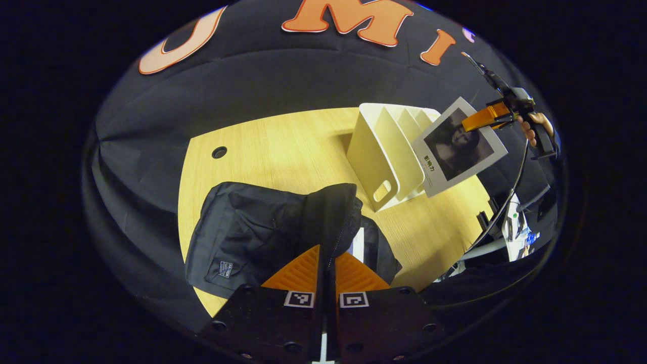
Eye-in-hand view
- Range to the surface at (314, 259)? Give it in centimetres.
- 11.4 cm
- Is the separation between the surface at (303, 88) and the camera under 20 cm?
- no
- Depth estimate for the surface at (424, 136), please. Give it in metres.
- 0.331 m
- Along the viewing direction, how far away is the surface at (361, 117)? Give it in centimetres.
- 35.3 cm
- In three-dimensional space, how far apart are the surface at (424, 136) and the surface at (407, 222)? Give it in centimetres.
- 27.1 cm
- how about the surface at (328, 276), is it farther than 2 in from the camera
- yes
